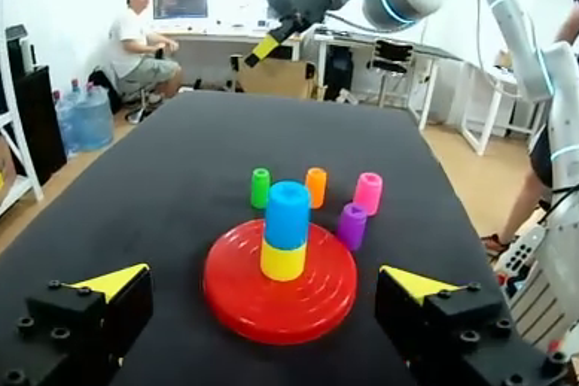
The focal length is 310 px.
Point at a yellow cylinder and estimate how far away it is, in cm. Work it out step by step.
Position in the image: (283, 267)
Edge pixels: (260, 260), (305, 264)
Size in the image = √((305 - 260)² + (264 - 260)²) = 45 px
True size ≈ 4.5 cm
Depth = focal length × true size / size in the image = 310 × 4.5 / 45 = 31.0 cm
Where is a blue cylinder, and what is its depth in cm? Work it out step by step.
Position in the image: (289, 201)
Edge pixels: (285, 250), (289, 183)
Size in the image = √((289 - 285)² + (250 - 183)²) = 67 px
True size ≈ 6.3 cm
Depth = focal length × true size / size in the image = 310 × 6.3 / 67 = 29.1 cm
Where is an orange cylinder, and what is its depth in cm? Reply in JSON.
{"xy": [316, 179], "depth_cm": 43.7}
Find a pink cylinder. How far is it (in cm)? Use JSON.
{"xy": [369, 187], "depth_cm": 42.2}
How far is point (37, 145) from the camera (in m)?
1.517
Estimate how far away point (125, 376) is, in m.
0.214
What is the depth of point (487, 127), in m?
2.054
